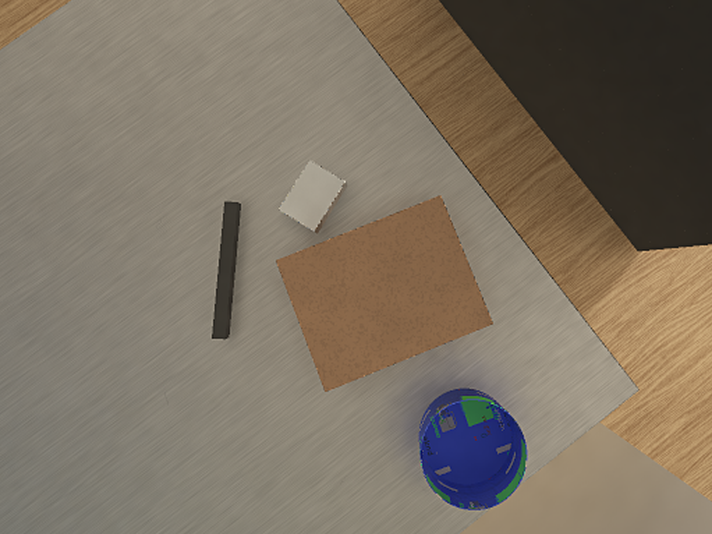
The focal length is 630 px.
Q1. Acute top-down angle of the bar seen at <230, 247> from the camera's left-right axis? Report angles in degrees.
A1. 86 deg

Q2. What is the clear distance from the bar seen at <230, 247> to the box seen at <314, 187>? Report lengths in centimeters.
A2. 5.3 cm

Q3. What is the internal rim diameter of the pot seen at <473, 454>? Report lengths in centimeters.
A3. 11.4 cm

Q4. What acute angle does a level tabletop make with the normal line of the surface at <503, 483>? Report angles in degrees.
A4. 2 deg

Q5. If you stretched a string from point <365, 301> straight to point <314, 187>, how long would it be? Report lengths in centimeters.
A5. 15.5 cm

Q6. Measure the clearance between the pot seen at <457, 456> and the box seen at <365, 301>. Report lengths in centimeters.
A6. 6.2 cm

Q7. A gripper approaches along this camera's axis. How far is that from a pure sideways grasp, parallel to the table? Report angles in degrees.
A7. 87 deg

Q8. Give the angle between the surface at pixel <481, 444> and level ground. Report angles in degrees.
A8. 0 deg

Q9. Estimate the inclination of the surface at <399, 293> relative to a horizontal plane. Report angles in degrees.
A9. 0 deg

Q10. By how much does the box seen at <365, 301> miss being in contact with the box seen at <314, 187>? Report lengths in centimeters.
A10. 1.9 cm

